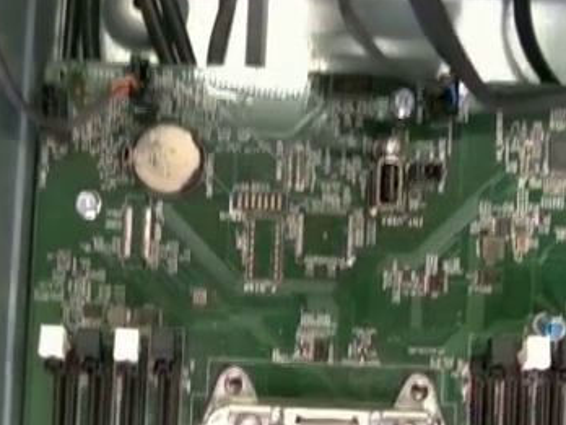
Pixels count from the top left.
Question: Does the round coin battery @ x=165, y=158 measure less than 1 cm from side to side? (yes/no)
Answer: No

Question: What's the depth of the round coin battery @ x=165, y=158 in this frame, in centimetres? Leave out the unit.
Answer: 19.0

